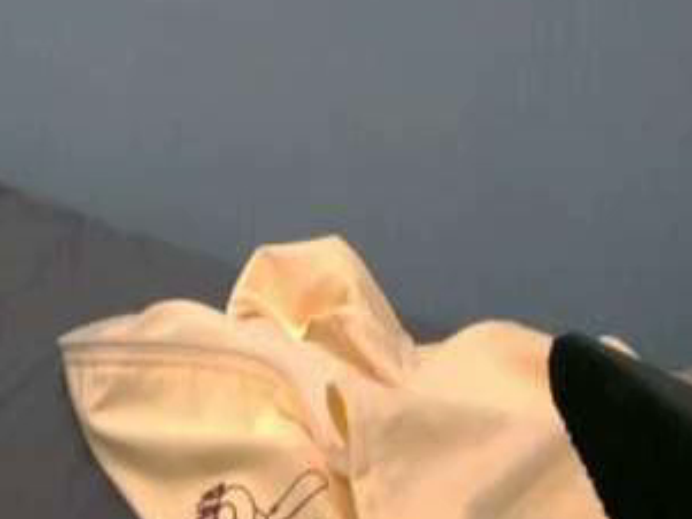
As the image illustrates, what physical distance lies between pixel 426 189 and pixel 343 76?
118 millimetres

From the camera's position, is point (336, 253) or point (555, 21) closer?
point (336, 253)

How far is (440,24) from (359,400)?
1.377 feet

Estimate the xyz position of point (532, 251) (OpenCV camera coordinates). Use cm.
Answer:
(17.5, -0.4, 78.3)

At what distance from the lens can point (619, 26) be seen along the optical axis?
2.427ft

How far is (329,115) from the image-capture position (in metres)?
0.782

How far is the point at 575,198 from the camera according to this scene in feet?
2.525

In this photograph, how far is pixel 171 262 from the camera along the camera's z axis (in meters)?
0.725

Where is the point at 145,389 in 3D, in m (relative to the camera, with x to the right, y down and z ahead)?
(-0.123, 0.059, 0.445)

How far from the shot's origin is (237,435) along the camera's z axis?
0.411 metres

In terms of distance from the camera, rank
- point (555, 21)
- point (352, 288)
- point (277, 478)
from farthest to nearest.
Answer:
point (555, 21)
point (352, 288)
point (277, 478)

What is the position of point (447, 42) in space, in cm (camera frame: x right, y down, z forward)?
(9.0, -15.2, 75.7)

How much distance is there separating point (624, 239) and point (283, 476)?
0.485 meters

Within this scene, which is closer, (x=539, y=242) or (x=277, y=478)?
(x=277, y=478)

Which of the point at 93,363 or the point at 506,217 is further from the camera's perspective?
the point at 506,217

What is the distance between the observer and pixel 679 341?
0.781 metres

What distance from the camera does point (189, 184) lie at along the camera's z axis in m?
0.813

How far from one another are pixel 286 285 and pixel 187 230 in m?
0.292

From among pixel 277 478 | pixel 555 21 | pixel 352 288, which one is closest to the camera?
pixel 277 478

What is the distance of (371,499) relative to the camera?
0.362 metres

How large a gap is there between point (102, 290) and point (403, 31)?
346 mm

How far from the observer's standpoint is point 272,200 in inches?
31.71

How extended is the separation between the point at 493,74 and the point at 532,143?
0.061 m
